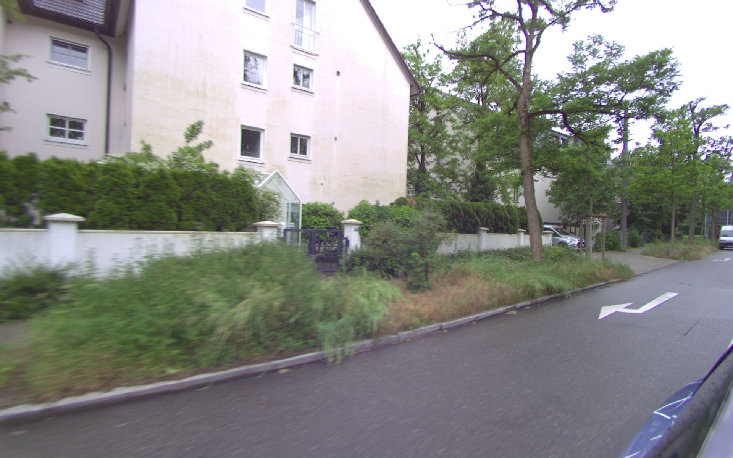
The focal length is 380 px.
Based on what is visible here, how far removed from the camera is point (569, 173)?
13.6 m

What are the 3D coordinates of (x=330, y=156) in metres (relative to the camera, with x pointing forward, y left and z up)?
(15.98, 1.31, 2.78)

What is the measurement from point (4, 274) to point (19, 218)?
119cm

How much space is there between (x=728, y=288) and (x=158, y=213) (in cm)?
1446

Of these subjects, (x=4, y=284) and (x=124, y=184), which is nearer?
(x=4, y=284)

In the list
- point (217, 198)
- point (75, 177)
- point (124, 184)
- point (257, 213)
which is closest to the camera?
point (75, 177)

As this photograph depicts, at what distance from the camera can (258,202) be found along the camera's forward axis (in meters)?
9.96

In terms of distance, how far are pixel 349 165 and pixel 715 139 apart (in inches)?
1297

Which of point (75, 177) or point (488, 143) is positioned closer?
point (75, 177)

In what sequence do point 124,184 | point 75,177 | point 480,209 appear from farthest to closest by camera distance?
point 480,209, point 124,184, point 75,177

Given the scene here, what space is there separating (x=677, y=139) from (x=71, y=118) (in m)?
34.0

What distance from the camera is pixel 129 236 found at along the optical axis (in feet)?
23.5

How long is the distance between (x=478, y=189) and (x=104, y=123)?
18.7m

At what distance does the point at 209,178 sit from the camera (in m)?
8.60

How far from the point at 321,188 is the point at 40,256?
33.9 feet

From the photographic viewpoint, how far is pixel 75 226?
22.8 feet

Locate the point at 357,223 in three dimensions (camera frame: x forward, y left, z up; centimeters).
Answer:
(1101, 13, 2)

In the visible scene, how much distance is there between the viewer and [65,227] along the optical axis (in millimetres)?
6393

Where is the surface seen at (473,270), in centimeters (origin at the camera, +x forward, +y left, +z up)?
(804, -237, -94)

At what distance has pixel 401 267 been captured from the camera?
7.16m

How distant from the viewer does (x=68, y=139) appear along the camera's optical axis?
13.9 m

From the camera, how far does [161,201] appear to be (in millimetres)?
7739

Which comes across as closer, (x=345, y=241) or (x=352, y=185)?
(x=345, y=241)
